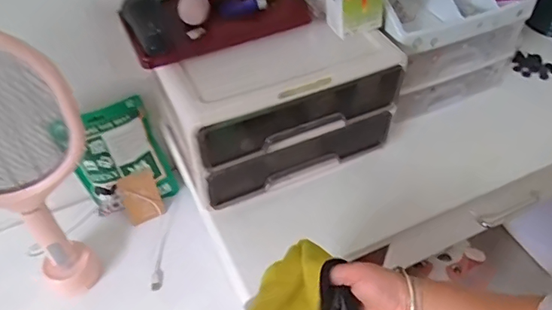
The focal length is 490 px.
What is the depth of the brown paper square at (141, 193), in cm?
90.8
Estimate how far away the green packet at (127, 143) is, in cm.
88.1
